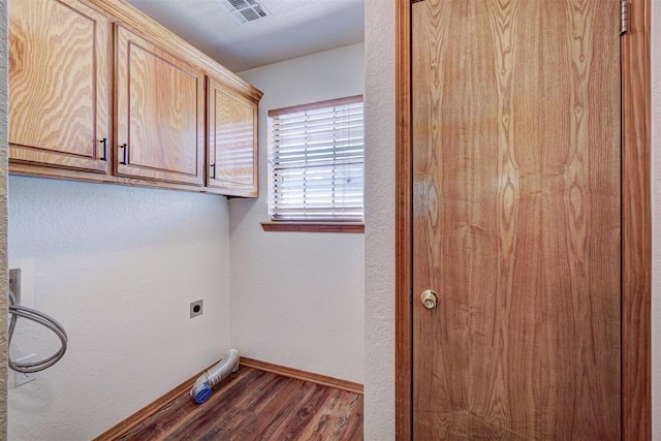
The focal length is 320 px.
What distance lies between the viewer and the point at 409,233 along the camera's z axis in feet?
3.64

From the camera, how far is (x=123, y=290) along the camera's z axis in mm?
1806

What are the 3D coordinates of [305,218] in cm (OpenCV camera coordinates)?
(-19, -2, 238)

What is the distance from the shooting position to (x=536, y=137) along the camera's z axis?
984 millimetres

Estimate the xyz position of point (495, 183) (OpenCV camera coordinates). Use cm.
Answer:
(52, -12, 102)

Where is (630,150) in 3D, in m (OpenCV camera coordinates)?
(0.83, -0.19, 0.89)

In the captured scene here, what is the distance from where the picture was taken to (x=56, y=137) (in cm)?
121

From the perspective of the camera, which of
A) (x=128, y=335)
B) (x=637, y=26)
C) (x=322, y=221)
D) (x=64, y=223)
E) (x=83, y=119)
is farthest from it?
(x=322, y=221)

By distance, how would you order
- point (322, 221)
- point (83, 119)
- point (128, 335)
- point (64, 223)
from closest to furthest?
point (83, 119)
point (64, 223)
point (128, 335)
point (322, 221)

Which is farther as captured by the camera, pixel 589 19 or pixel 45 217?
pixel 45 217

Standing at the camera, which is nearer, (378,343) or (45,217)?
(378,343)

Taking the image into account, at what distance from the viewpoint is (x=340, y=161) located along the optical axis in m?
2.25

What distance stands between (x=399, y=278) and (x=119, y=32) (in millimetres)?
1597

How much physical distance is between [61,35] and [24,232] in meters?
0.83

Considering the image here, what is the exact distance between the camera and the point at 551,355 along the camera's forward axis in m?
0.98

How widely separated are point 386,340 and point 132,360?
1562mm

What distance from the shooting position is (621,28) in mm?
901

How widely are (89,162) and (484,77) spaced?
5.00 ft

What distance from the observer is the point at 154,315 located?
1.98 meters

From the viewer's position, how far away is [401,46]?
3.61 feet

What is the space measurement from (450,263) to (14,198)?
1.78 m

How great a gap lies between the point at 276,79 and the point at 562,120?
78.3 inches
